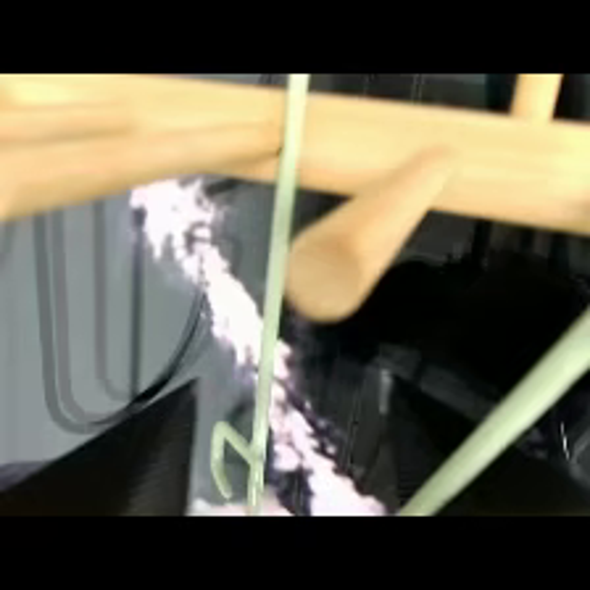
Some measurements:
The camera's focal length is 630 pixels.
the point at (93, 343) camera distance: 21.2 centimetres.
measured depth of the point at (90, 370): 21.5 centimetres.
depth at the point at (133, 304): 20.1 centimetres.
